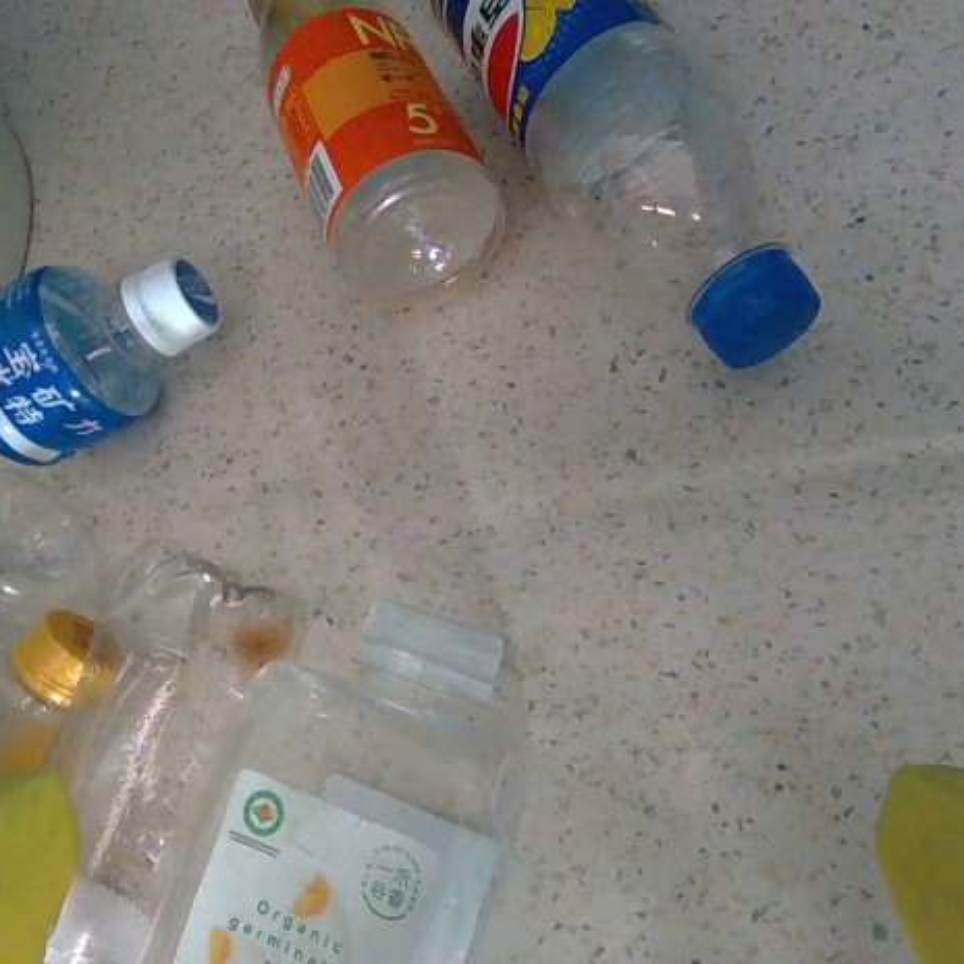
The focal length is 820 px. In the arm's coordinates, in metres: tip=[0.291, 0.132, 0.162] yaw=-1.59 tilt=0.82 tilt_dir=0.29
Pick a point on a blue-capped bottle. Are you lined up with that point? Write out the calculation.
Blue-capped bottle: at (626, 104)
Spot straight below the gripper: (641, 785)
Offset right in the picture ≈ 0.018 m
Offset up in the picture ≈ 0.178 m
Picture right, in the arm's axes = (cos(yaw), sin(yaw)) = (cos(-1.59), sin(-1.59)) = (-0.019, -1.000)
Picture up, in the arm's axes = (-sin(yaw), cos(yaw)) = (1.000, -0.019)
Move = offset right × picture right + offset up × picture up = 0.018 × (-0.019, -1.000) + 0.178 × (1.000, -0.019) = (0.178, -0.021) m
New position = tip + move = (0.291, 0.132) + (0.178, -0.021) = (0.469, 0.111) m
Distance to move = √(0.178² + (-0.021)²) = 0.179 m
Lined up (within 0.02 m)? 0.179 ≥ 0.02, so no
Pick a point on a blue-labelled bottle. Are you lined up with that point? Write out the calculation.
Blue-labelled bottle: at (44, 375)
Spot straight below the gripper: (641, 785)
Offset right in the picture ≈ -0.181 m
Offset up in the picture ≈ 0.132 m
Picture right, in the arm's axes = (cos(yaw), sin(yaw)) = (cos(-1.59), sin(-1.59)) = (-0.019, -1.000)
Picture up, in the arm's axes = (-sin(yaw), cos(yaw)) = (1.000, -0.019)
Move = offset right × picture right + offset up × picture up = -0.181 × (-0.019, -1.000) + 0.132 × (1.000, -0.019) = (0.135, 0.178) m
New position = tip + move = (0.291, 0.132) + (0.135, 0.178) = (0.426, 0.310) m
Distance to move = √(0.135² + 0.178²) = 0.223 m
Lined up (within 0.02 m)? 0.223 ≥ 0.02, so no
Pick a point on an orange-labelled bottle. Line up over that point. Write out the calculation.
Orange-labelled bottle: at (387, 136)
Spot straight below the gripper: (641, 785)
Offset right in the picture ≈ -0.053 m
Offset up in the picture ≈ 0.186 m
Picture right, in the arm's axes = (cos(yaw), sin(yaw)) = (cos(-1.59), sin(-1.59)) = (-0.019, -1.000)
Picture up, in the arm's axes = (-sin(yaw), cos(yaw)) = (1.000, -0.019)
Move = offset right × picture right + offset up × picture up = -0.053 × (-0.019, -1.000) + 0.186 × (1.000, -0.019) = (0.187, 0.049) m
New position = tip + move = (0.291, 0.132) + (0.187, 0.049) = (0.478, 0.181) m
Distance to move = √(0.187² + 0.049²) = 0.193 m
Lined up already (within 0.02 m)? 0.193 ≥ 0.02, so no
